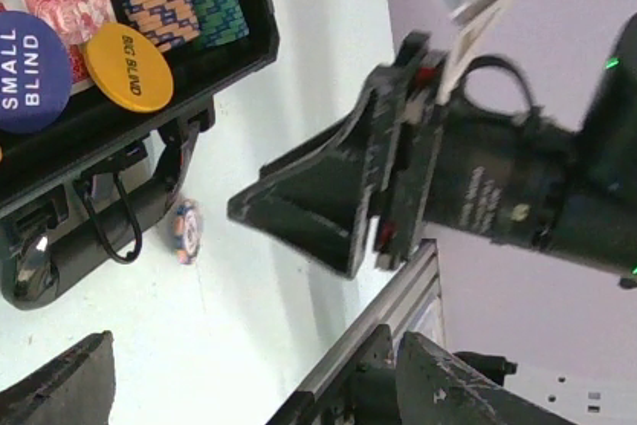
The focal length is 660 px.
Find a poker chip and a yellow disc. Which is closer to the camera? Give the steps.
Poker chip: pixel (16, 52), depth ≈ 26.1 cm
Yellow disc: pixel (129, 68), depth ≈ 31.1 cm
Compare the depths: 26.1 < 31.1
Closer: poker chip
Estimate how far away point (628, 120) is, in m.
0.23
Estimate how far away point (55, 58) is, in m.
0.28
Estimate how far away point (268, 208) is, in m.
0.34
